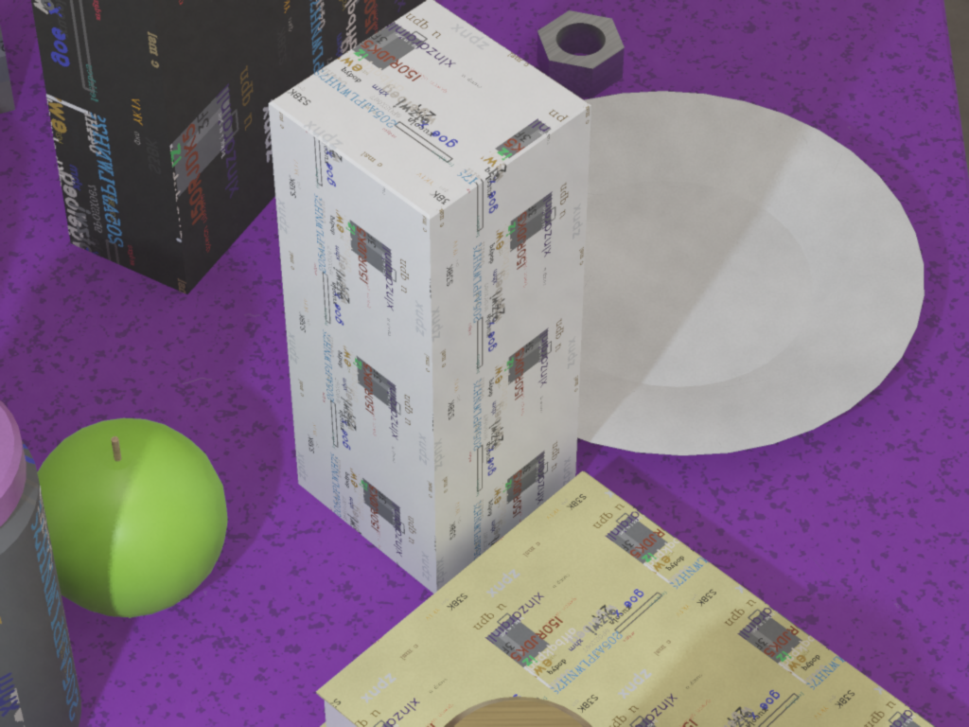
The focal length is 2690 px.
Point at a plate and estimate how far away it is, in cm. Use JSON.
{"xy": [733, 276], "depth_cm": 104.0}
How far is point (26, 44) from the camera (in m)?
1.134
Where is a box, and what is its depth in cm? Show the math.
Position in the image: (432, 286)
Endpoints: (285, 308), (583, 284)
Size in pixels = sqrt((583 - 285)^2 + (308 - 284)^2) = 299 px
Actual size ≈ 10.0 cm
Depth = focal length * actual size / size in pixels = 2690 * 10.0 / 299 = 90.0 cm
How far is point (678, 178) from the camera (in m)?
1.075
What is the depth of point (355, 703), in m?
0.886
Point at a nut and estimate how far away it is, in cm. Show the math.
Position in the image: (581, 41)
Endpoints: (537, 52), (622, 56)
Size in pixels = sqrt((622 - 537)^2 + (56 - 52)^2) = 85 px
Actual size ≈ 3.5 cm
Depth = focal length * actual size / size in pixels = 2690 * 3.5 / 85 = 110.8 cm
